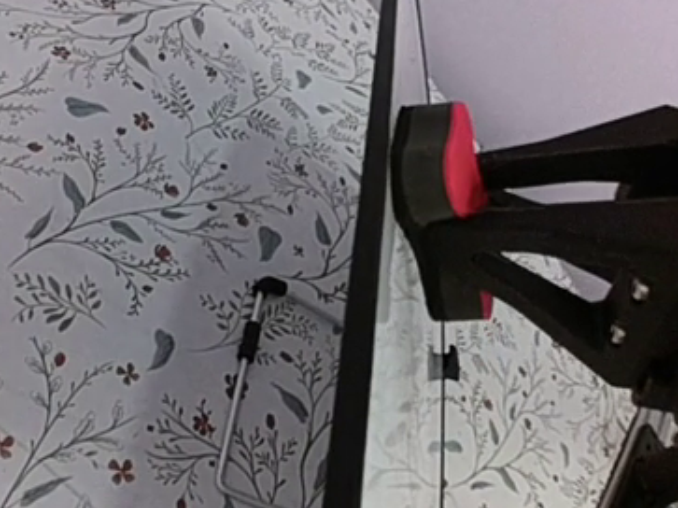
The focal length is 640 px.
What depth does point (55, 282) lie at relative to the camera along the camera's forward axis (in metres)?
0.32

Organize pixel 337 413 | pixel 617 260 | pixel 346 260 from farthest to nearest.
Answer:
pixel 346 260 → pixel 617 260 → pixel 337 413

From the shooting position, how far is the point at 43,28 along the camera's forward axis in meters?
0.41

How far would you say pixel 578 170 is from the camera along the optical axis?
0.592 feet

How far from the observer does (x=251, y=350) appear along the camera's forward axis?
1.257 ft

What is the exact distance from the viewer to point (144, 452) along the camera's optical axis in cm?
30.3

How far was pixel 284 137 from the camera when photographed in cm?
53.2

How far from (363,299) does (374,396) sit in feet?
0.06

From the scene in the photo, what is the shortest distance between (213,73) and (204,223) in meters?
0.17

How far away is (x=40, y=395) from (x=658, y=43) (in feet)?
2.45

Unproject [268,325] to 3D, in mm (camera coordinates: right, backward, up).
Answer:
(-46, -407, -46)

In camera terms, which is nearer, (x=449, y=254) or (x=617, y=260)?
(x=617, y=260)

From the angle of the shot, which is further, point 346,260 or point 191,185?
point 346,260

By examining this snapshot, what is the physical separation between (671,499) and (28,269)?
24.47 inches

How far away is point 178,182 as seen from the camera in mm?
424

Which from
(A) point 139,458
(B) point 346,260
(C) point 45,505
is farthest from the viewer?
(B) point 346,260

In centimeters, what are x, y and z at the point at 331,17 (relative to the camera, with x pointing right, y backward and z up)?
(-0.9, -73.7, 28.7)

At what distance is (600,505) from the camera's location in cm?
54.9

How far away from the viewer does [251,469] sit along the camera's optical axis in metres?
0.34

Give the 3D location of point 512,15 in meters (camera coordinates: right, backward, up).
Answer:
(0.231, -0.789, 0.318)

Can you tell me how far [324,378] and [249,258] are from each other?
0.311 feet

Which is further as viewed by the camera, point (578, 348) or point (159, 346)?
point (159, 346)

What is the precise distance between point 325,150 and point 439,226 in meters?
0.40
